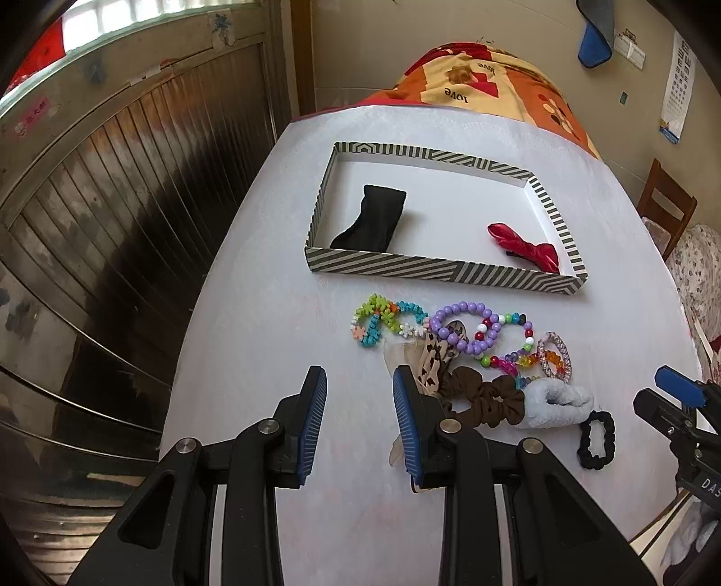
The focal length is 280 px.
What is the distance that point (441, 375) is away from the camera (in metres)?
0.21

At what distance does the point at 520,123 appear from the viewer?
40.5 cm

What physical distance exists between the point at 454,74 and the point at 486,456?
0.71 metres

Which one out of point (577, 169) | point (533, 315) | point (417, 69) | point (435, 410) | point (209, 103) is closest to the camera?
point (435, 410)

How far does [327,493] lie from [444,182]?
40.9 cm

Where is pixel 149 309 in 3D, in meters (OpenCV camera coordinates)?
(-0.284, 0.009, 0.293)

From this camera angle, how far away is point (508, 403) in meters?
0.18

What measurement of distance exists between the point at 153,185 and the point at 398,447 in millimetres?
406

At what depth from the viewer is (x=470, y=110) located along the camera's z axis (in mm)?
416

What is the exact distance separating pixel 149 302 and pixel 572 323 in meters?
0.53

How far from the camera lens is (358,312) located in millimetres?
245

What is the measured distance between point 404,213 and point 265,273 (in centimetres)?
18.2

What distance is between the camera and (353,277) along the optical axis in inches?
10.91

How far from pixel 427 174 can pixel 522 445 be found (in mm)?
399

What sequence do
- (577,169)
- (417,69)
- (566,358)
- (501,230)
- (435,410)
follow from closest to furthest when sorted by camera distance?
(435,410) → (566,358) → (501,230) → (577,169) → (417,69)

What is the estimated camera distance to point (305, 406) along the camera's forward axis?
8.9 cm

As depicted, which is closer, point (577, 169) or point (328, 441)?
point (328, 441)

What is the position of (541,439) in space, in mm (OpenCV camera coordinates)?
(168, 127, 193)

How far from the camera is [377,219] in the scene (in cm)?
27.6

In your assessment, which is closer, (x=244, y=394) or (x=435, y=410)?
(x=435, y=410)

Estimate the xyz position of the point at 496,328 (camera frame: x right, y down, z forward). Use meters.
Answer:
(0.126, 0.024, 0.236)

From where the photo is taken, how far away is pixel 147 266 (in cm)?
28.2

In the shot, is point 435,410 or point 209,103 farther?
point 209,103
